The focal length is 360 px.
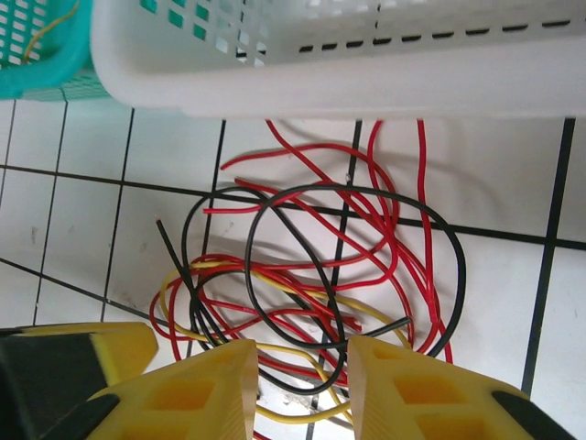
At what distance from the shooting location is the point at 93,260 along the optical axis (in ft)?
1.032

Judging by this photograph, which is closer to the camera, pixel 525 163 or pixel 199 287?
pixel 525 163

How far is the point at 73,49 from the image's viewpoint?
6.55 inches

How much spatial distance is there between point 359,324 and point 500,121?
0.415 feet

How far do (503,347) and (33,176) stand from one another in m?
0.431

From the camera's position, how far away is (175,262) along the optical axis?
0.263m

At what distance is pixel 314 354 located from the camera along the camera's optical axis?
213 mm

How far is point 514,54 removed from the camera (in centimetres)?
8.2

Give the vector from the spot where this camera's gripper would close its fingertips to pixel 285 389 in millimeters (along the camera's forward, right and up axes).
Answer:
(124, -7, -65)

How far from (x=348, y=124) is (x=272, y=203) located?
0.216 ft

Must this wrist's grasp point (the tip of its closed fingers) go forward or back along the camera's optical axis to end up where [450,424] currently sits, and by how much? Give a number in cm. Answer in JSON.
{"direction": "back", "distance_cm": 3.6}

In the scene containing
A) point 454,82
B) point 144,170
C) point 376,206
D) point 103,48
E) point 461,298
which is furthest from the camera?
point 144,170

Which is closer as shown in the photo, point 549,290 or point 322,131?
point 549,290

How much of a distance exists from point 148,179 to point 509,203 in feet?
0.818

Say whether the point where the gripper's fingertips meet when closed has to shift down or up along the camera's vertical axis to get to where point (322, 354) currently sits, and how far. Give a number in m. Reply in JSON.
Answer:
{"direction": "down", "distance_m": 0.041}

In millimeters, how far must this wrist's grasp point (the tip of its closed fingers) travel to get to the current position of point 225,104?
84

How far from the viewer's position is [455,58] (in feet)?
0.289

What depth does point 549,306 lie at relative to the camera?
162 millimetres

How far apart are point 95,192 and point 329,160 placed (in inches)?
8.76

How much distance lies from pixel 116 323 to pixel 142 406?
15.8cm

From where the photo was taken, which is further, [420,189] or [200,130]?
[200,130]

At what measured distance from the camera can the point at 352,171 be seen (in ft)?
0.686

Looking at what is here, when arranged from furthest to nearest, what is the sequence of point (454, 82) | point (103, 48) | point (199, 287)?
point (199, 287)
point (103, 48)
point (454, 82)

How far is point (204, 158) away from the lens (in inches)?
10.33

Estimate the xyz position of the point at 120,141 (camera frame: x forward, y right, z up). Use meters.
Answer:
(0.308, -0.147, 0.070)

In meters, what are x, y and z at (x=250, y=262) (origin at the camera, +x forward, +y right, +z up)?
(0.231, -0.027, -0.025)

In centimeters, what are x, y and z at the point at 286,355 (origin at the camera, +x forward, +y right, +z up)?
(22.2, -0.4, -8.1)
